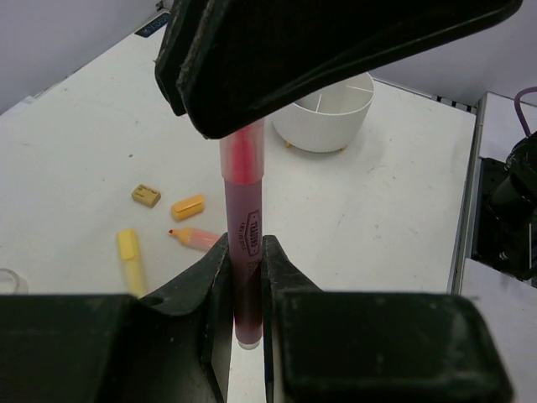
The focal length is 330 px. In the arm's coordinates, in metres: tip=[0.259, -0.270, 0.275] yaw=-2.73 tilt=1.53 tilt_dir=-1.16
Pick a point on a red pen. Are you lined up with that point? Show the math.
Red pen: pixel (245, 197)
Where the gripper would land if lowered vertically: (244, 362)
Error right in the image: about -0.003 m
Error up in the image: about -0.018 m, after correcting for the viewing angle (in raw pixels, the point is above the landing spot)
Image right, in the arm's axes = (cos(yaw), sin(yaw)) = (cos(-2.73), sin(-2.73)) = (-0.916, -0.400)
Image up, in the arm's axes = (-sin(yaw), cos(yaw)) = (0.400, -0.916)
Move = error right * image right + error up * image up = -0.003 * (-0.916, -0.400) + (-0.018) * (0.400, -0.916) = (-0.004, 0.018) m
Goal = tip + move = (0.259, -0.270) + (-0.004, 0.018) = (0.255, -0.252) m
Length of the move = sqrt((-0.004)^2 + 0.018^2) = 0.018 m
Lined up (within 0.02 m)? 0.018 < 0.02, so yes
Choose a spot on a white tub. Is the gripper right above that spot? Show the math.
White tub: pixel (324, 126)
Where the gripper would land if lowered vertically: (244, 362)
Error right in the image: about 0.101 m
Error up in the image: about 0.289 m
Image right, in the arm's axes = (cos(yaw), sin(yaw)) = (cos(-2.73), sin(-2.73)) = (-0.916, -0.400)
Image up, in the arm's axes = (-sin(yaw), cos(yaw)) = (0.400, -0.916)
Move = error right * image right + error up * image up = 0.101 * (-0.916, -0.400) + 0.289 * (0.400, -0.916) = (0.023, -0.305) m
Goal = tip + move = (0.259, -0.270) + (0.023, -0.305) = (0.282, -0.575) m
Length of the move = sqrt(0.023^2 + (-0.305)^2) = 0.306 m
Lined up (within 0.02 m)? 0.306 >= 0.02, so no
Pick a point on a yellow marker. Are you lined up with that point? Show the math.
Yellow marker: pixel (130, 256)
Where the gripper would land if lowered vertically: (244, 362)
Error right in the image: about -0.140 m
Error up in the image: about 0.109 m
Image right, in the arm's axes = (cos(yaw), sin(yaw)) = (cos(-2.73), sin(-2.73)) = (-0.916, -0.400)
Image up, in the arm's axes = (-sin(yaw), cos(yaw)) = (0.400, -0.916)
Move = error right * image right + error up * image up = -0.140 * (-0.916, -0.400) + 0.109 * (0.400, -0.916) = (0.172, -0.044) m
Goal = tip + move = (0.259, -0.270) + (0.172, -0.044) = (0.431, -0.314) m
Length of the move = sqrt(0.172^2 + (-0.044)^2) = 0.178 m
Lined up (within 0.02 m)? 0.178 >= 0.02, so no
